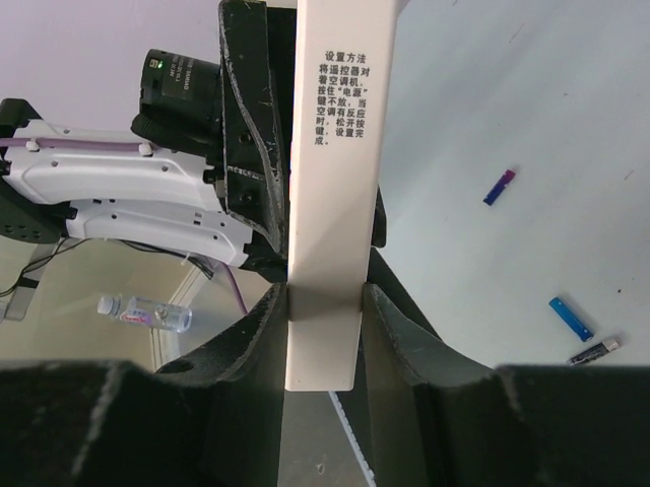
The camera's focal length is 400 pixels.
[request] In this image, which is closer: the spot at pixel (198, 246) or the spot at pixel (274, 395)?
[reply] the spot at pixel (274, 395)
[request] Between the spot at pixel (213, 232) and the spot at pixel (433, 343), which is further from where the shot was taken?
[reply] The spot at pixel (213, 232), it's more distant.
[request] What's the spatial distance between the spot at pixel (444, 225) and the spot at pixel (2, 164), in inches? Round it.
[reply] It comes to 17 inches.
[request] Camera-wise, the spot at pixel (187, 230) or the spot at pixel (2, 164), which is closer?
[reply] The spot at pixel (2, 164), I think.
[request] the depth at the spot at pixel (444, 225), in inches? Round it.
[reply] The spot at pixel (444, 225) sits about 19 inches away.
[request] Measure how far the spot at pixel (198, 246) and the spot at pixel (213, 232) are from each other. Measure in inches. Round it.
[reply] I get 1 inch.
